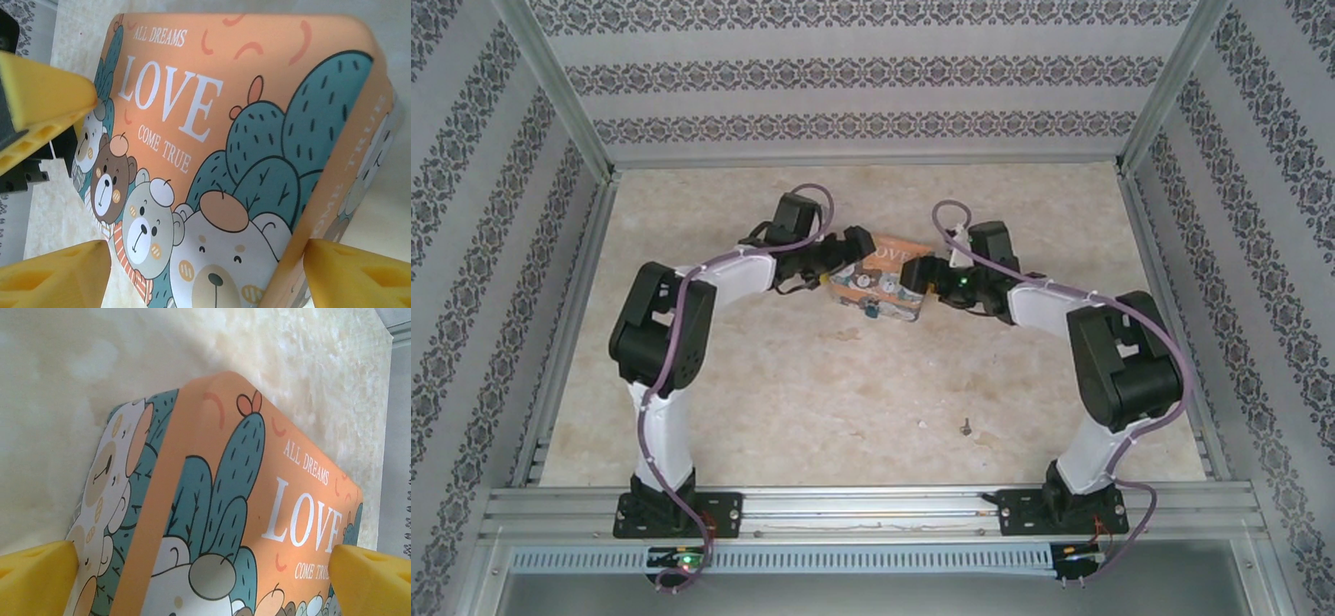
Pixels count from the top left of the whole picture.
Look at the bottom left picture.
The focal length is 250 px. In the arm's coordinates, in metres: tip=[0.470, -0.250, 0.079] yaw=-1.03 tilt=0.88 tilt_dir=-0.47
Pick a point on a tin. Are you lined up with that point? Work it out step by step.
Tin: pixel (256, 494)
Going straight down, the gripper lands at: (203, 556)
Offset right in the picture ≈ 0.011 m
Offset up in the picture ≈ 0.024 m
Picture right, in the arm's axes = (cos(yaw), sin(yaw)) = (cos(-1.03), sin(-1.03)) = (0.515, -0.857)
Picture up, in the arm's axes = (-sin(yaw), cos(yaw)) = (0.857, 0.515)
Move = offset right × picture right + offset up × picture up = 0.011 × (0.515, -0.857) + 0.024 × (0.857, 0.515) = (0.026, 0.003) m
Target = tip + move = (0.470, -0.250) + (0.026, 0.003) = (0.496, -0.247) m
Distance to move = √(0.026² + 0.003²) = 0.026 m
Lined up (within 0.02 m)? 0.026 ≥ 0.02, so no
